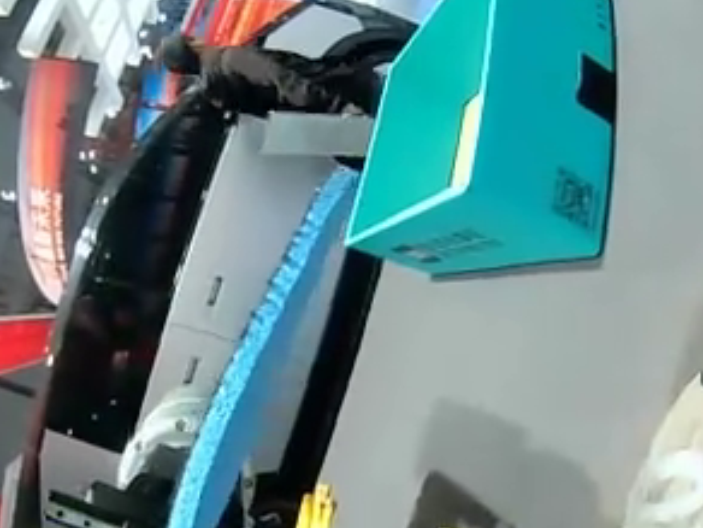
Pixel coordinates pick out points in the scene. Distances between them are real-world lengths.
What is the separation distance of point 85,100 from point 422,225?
6653mm

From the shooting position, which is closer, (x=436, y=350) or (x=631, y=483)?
(x=631, y=483)

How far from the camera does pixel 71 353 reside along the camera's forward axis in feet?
7.603

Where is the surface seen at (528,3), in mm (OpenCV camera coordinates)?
(171, -241, 408)

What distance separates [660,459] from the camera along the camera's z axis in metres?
0.212

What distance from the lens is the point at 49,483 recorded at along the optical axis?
85.17 inches

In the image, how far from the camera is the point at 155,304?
97.44 inches

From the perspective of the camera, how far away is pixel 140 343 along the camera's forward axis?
7.992 feet

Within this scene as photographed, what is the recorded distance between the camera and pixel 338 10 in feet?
9.221

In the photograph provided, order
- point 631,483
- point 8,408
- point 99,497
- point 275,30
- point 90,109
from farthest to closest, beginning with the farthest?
1. point 90,109
2. point 8,408
3. point 275,30
4. point 631,483
5. point 99,497

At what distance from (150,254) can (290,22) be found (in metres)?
1.546

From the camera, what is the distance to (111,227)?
8.026 feet

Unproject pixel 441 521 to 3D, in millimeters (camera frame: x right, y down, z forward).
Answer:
(106, 264, 487)

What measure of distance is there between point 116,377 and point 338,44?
2195 mm

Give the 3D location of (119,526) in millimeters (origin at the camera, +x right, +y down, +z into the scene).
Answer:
(-111, 127, 206)

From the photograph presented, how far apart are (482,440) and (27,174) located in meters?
6.607

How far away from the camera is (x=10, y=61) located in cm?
537.7

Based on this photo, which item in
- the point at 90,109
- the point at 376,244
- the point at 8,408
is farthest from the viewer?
the point at 90,109

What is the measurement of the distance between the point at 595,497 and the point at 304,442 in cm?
237.4

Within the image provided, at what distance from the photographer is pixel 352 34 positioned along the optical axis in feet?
9.087

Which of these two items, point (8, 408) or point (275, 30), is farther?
point (8, 408)

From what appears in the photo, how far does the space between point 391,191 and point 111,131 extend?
6198 mm

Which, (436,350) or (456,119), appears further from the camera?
(456,119)
